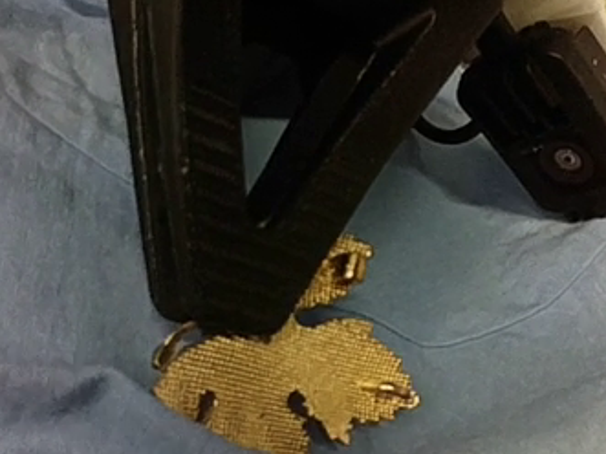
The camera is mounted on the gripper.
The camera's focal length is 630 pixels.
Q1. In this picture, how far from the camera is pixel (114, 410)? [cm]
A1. 8.8

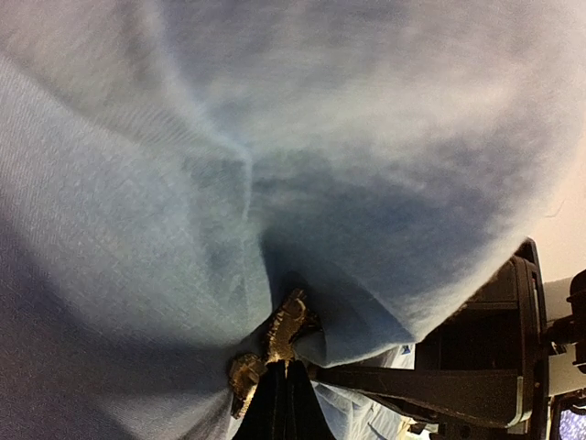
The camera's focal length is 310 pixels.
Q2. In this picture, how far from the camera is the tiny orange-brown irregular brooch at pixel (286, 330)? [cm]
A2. 9.3

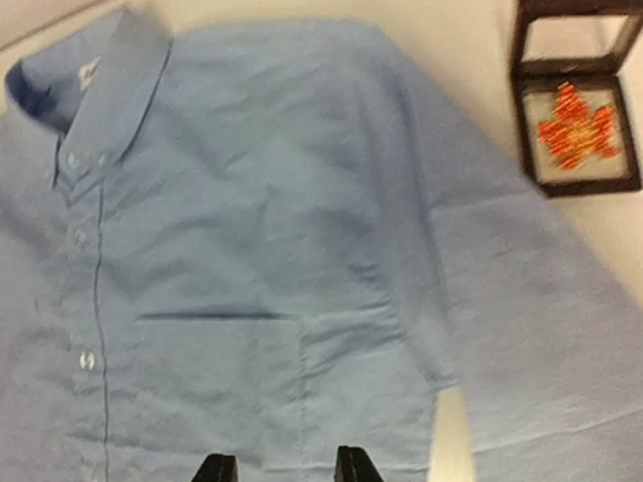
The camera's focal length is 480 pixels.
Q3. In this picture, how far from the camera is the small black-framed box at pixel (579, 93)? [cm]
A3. 23.4

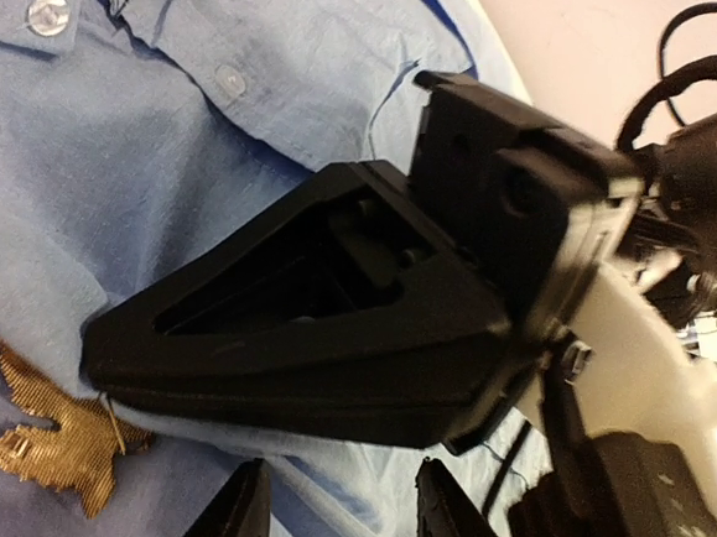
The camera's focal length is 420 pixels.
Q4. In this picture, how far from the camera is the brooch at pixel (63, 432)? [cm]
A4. 7.5

